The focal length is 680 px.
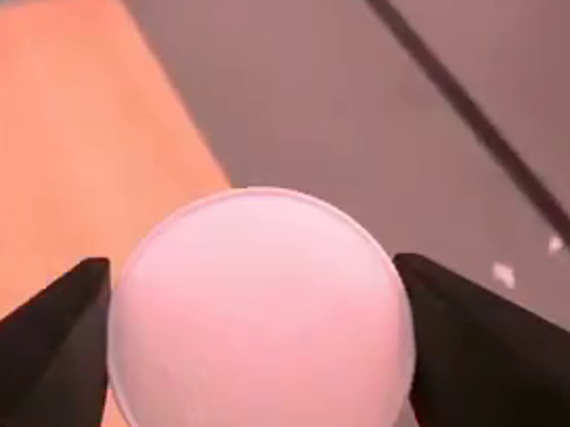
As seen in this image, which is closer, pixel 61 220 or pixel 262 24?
pixel 61 220

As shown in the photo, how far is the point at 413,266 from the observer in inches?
4.10

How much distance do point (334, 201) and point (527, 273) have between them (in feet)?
1.480

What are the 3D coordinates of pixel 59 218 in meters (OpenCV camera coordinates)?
(-0.101, 0.003, 0.293)

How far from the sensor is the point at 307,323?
0.315 feet

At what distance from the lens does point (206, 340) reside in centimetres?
9.5

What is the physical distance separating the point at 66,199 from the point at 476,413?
248mm

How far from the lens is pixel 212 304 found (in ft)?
0.314

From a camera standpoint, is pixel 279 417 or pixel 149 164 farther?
pixel 149 164

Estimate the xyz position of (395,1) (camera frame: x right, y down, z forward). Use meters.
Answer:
(0.303, -0.601, 1.933)

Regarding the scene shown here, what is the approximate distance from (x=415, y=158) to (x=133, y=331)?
161.8 centimetres

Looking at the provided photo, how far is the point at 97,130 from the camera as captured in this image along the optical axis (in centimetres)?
31.9

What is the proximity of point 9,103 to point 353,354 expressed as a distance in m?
0.270

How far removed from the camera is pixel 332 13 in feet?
6.031

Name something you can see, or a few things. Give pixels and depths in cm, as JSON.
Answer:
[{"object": "white cap", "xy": [258, 335], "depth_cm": 9.5}]

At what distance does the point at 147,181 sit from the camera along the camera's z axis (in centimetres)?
31.4

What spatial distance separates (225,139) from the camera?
1545 millimetres
